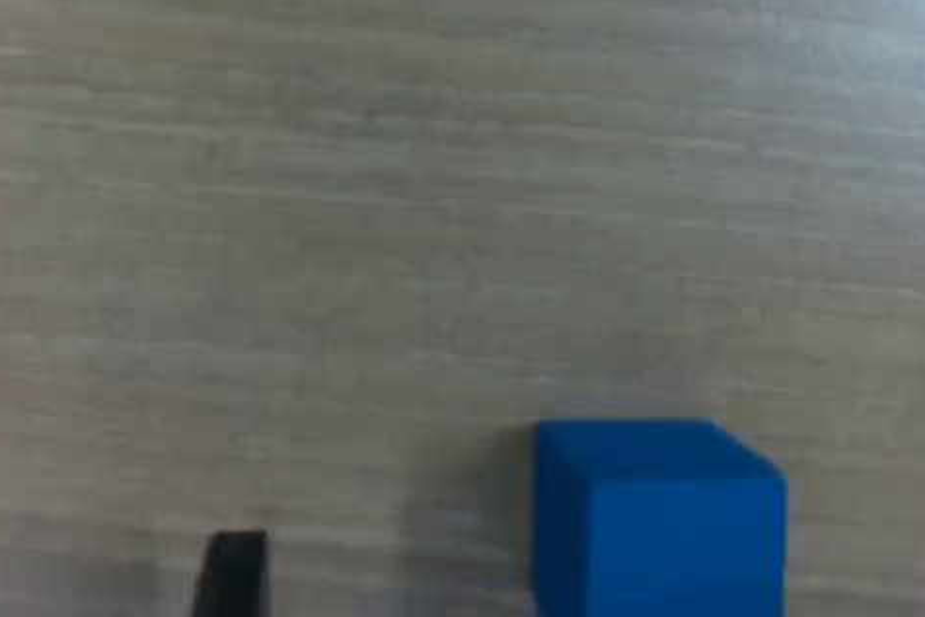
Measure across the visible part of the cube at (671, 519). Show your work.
Real size ≈ 3.4 cm
Opposite edges: (536, 519), (787, 519)
Size in the image = 787 − 536 = 251 px
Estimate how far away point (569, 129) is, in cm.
16.6
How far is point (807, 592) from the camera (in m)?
0.176
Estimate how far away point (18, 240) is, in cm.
16.1
